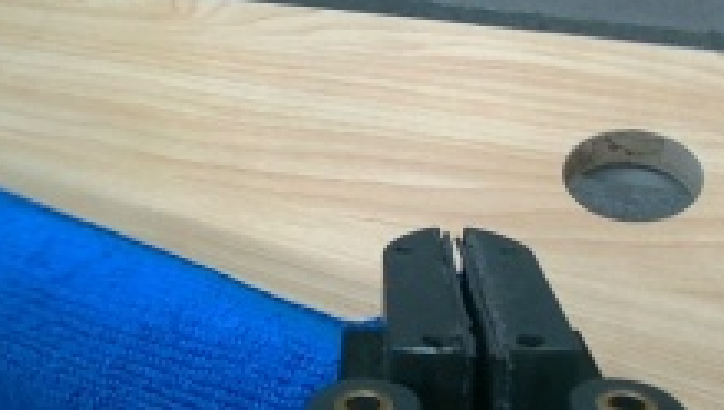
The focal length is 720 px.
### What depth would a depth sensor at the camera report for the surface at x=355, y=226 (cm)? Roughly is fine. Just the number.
27

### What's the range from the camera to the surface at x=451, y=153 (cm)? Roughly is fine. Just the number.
29

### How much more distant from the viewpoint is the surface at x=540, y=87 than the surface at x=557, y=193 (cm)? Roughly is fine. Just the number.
5

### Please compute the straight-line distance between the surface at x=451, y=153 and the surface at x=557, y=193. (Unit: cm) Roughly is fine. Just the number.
5

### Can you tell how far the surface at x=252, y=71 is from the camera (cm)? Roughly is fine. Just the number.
36

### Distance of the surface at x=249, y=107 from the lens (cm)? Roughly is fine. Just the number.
34

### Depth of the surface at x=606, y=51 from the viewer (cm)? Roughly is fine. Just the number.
32

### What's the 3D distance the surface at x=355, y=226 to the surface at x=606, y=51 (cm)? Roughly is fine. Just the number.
14

